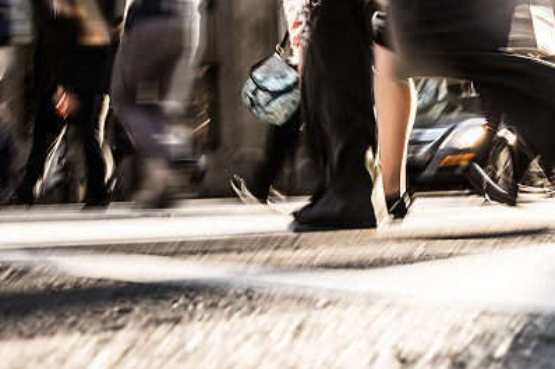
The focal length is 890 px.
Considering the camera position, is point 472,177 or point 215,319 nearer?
point 215,319

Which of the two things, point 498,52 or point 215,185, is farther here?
point 215,185

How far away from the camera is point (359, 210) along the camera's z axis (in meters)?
2.57

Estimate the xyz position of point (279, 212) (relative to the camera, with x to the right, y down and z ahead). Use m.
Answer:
(0.01, 0.15, 4.91)

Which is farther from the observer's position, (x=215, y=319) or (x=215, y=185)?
(x=215, y=185)

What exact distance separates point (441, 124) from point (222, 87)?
918cm

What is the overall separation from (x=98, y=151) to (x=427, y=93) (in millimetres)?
4921

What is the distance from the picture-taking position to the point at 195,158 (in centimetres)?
472

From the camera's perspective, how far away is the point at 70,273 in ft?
4.82

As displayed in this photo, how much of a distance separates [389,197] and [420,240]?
131 centimetres

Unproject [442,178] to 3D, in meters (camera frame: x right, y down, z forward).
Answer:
(1.61, -0.05, 8.58)

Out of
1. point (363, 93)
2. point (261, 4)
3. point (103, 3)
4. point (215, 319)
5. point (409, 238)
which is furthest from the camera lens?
point (261, 4)

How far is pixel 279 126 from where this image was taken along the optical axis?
5.45 metres

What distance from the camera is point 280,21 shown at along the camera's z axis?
19.2m

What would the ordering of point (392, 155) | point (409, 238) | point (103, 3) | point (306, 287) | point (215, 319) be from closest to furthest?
point (215, 319) → point (306, 287) → point (409, 238) → point (392, 155) → point (103, 3)

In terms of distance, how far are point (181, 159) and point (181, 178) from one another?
0.10m

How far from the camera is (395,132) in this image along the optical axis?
135 inches

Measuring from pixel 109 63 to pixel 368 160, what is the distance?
3781 mm

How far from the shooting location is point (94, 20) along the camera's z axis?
235 inches

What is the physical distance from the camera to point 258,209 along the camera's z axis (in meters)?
5.44

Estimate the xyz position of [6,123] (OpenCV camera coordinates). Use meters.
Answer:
(-2.41, -0.56, 8.15)

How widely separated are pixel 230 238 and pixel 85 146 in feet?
13.0

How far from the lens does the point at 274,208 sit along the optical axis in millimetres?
5476
